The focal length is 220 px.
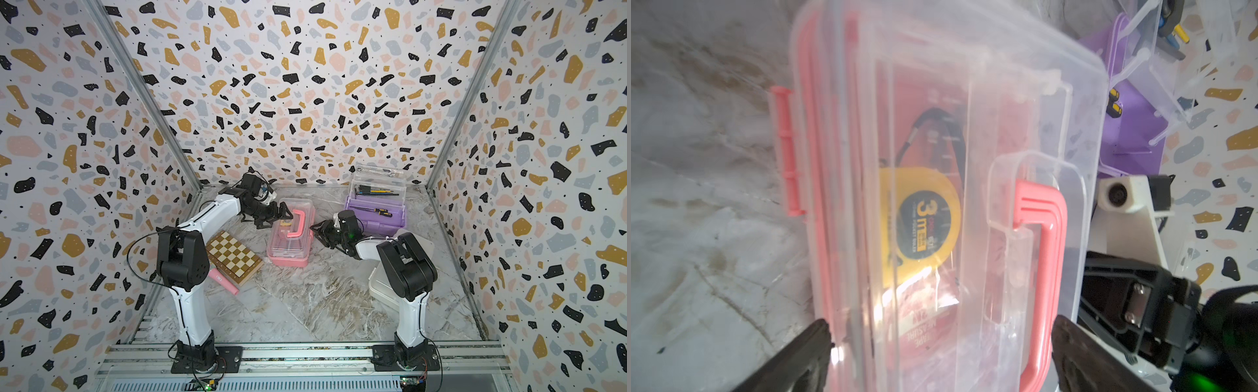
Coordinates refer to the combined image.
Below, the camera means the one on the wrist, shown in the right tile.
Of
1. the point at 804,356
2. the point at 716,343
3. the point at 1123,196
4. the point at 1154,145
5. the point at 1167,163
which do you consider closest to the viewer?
the point at 804,356

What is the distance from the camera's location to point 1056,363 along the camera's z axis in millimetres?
88

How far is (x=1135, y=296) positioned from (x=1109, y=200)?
0.078m

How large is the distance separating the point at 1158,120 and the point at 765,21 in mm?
546

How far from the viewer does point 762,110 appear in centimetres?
13.9

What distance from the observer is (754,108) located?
0.137 metres

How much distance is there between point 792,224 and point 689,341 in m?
0.086

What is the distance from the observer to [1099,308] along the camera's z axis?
6.97 inches

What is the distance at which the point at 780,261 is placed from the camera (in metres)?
0.156

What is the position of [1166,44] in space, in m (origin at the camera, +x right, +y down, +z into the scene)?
(0.299, -0.196, 0.291)

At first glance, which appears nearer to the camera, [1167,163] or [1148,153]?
[1148,153]

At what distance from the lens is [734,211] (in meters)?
0.139

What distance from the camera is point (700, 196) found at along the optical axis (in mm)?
129

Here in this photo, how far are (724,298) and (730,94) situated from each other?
0.120m

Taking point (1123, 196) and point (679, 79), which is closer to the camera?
point (679, 79)

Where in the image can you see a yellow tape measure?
(920, 216)

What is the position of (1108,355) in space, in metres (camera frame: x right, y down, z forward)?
(0.053, 0.045, 0.069)

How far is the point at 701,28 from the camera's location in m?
0.120
